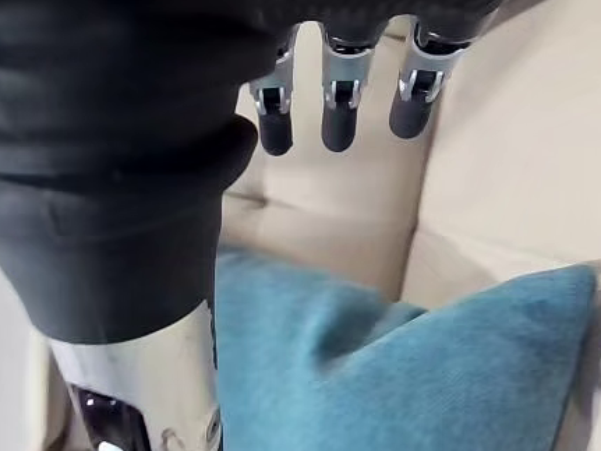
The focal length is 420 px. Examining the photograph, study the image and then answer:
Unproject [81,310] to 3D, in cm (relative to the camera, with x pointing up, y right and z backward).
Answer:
(-1.3, -3.3, -6.1)

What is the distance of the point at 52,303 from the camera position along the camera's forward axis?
6.1 cm

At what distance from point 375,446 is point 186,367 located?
16.3 centimetres

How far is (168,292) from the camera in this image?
0.216ft

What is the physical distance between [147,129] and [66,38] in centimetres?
1.3

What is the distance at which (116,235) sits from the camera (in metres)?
0.058

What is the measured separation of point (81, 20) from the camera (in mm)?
43

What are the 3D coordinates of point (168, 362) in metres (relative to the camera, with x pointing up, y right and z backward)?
(-0.024, -0.023, -0.072)

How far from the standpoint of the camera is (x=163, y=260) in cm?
6.3

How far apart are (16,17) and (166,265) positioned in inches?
1.43

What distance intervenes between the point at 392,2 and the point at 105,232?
0.061 metres

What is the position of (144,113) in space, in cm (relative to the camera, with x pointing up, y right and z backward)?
(1.4, -1.9, -5.1)

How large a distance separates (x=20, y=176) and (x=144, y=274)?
0.021 meters

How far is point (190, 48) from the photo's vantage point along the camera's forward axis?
5.0 centimetres

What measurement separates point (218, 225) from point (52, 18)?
36 millimetres

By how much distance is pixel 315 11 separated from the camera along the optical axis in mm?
73

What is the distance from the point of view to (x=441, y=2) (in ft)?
0.258

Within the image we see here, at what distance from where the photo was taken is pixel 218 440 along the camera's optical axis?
92 mm
